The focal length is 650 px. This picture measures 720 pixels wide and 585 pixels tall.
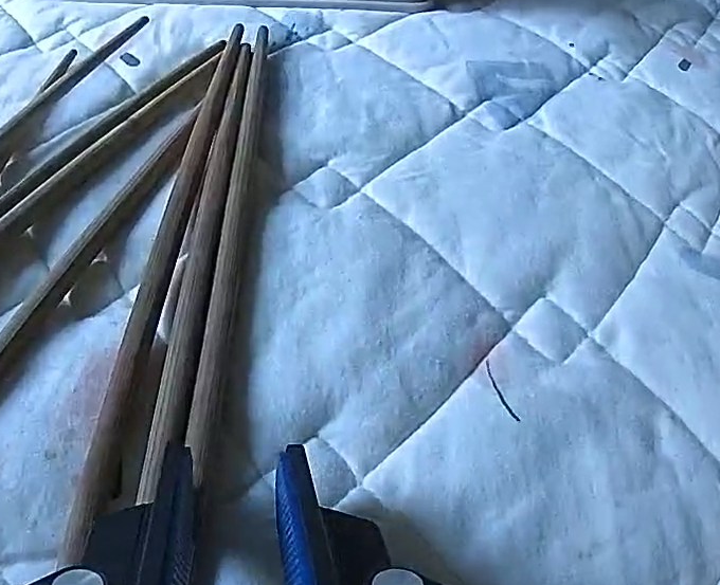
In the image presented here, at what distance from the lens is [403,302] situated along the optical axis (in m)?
0.17

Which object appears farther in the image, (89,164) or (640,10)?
(640,10)

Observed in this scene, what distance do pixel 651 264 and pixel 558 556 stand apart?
98mm

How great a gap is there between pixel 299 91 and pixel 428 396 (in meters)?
0.13

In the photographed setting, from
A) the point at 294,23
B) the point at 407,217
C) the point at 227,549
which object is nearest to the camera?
the point at 227,549

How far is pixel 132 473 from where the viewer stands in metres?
0.13

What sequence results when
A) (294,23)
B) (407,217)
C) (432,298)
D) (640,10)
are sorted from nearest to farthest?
1. (432,298)
2. (407,217)
3. (294,23)
4. (640,10)

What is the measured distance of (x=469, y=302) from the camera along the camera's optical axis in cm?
17.2

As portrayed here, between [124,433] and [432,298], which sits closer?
[124,433]

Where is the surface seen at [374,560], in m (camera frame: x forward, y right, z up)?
(0.090, 0.003, -0.039)

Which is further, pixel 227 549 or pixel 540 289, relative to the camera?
pixel 540 289

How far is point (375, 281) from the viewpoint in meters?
0.17

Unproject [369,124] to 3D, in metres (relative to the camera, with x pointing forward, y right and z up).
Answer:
(0.221, 0.004, 0.058)

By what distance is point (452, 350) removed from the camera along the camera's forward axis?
0.529ft

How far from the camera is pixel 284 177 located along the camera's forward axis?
199 millimetres

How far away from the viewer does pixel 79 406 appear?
0.14 meters

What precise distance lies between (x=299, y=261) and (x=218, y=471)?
6.4 cm

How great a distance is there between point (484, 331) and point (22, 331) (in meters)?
0.12

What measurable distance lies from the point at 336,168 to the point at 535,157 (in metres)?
0.07

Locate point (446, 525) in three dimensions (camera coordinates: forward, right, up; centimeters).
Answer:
(13.1, 2.0, -4.9)

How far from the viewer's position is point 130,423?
0.14m

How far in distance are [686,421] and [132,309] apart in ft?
0.48

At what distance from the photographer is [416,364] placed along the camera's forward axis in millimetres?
158
